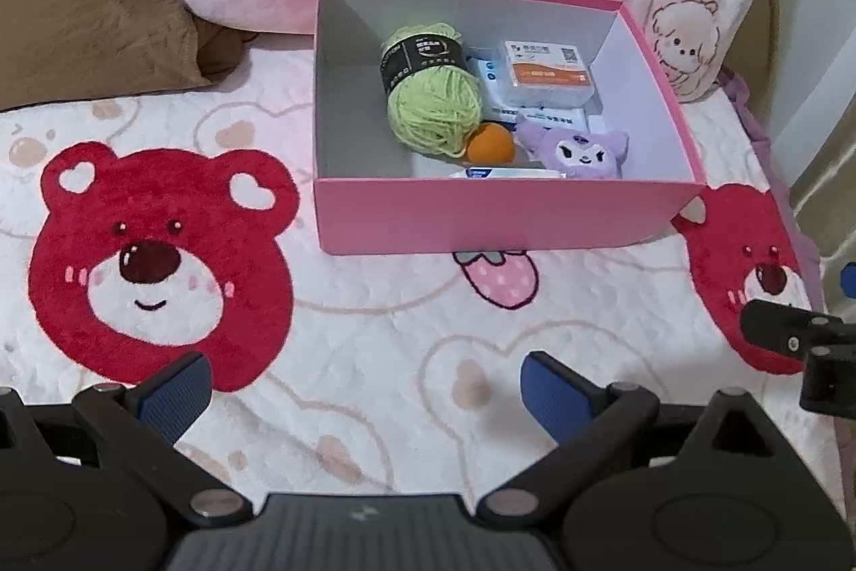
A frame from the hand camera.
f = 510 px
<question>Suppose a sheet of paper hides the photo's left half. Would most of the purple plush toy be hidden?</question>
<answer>no</answer>
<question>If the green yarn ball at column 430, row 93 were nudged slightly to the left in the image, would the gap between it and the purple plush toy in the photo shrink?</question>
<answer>no</answer>
